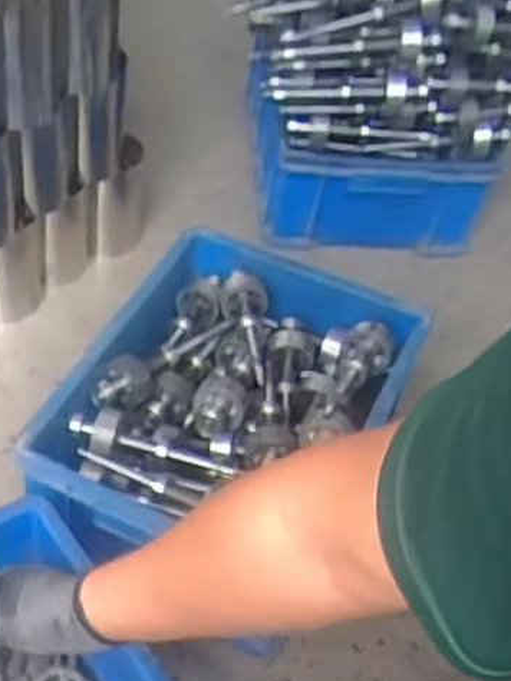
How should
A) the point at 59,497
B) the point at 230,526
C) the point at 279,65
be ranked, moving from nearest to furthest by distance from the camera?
the point at 230,526, the point at 59,497, the point at 279,65

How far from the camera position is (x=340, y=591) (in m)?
0.488

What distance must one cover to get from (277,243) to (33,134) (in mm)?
395

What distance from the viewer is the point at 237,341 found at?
1.050 metres

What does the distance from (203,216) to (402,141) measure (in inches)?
11.41

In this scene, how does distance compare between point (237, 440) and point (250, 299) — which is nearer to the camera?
point (237, 440)

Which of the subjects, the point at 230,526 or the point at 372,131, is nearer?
the point at 230,526

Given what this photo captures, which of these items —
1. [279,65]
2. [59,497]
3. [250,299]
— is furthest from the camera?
[279,65]

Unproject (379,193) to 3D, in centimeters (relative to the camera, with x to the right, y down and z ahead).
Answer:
(15.2, -17.7, 127.3)

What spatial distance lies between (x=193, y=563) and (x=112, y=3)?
740 millimetres

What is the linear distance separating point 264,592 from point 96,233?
0.798 metres

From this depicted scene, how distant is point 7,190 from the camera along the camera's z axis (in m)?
1.055

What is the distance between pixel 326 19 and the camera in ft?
3.842

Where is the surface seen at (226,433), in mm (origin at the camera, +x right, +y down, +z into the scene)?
(-29, 92, 937)

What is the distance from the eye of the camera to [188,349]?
1.009 meters

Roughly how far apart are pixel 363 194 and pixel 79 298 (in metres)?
0.383

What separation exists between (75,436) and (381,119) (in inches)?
21.98

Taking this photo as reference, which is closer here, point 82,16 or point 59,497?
point 59,497

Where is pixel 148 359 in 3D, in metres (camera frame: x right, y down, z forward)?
(-0.110, 0.021, 0.968)

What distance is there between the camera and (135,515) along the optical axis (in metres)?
0.841

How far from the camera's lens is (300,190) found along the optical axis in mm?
1275

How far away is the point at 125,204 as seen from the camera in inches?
48.90

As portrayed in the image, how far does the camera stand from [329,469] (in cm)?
47.1
